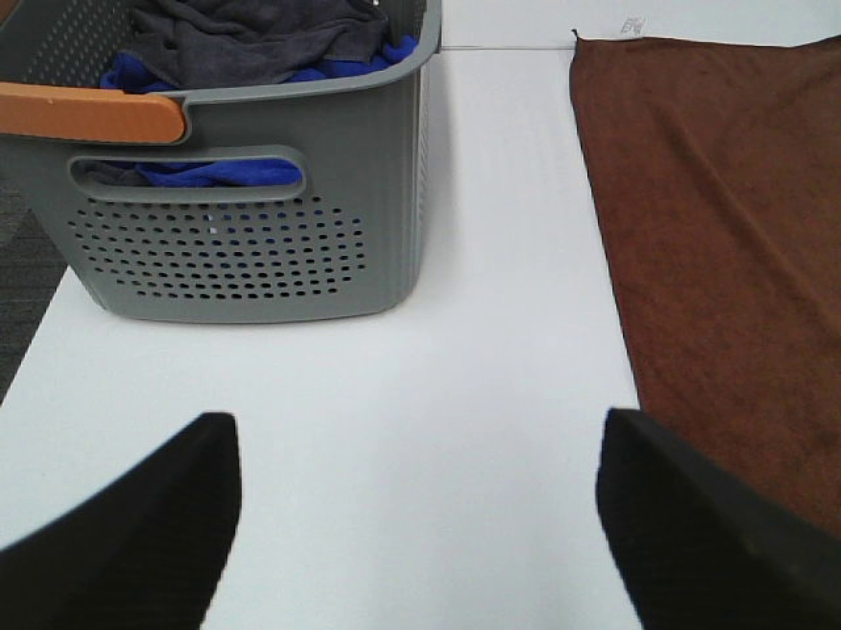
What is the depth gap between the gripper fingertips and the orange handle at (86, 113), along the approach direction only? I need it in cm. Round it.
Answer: About 21 centimeters.
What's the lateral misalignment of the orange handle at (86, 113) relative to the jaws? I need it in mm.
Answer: Around 148 millimeters left.
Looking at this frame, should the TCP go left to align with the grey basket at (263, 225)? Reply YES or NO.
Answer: YES
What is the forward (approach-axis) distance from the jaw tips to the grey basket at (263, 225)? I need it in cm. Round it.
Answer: That'd be 25 centimeters.
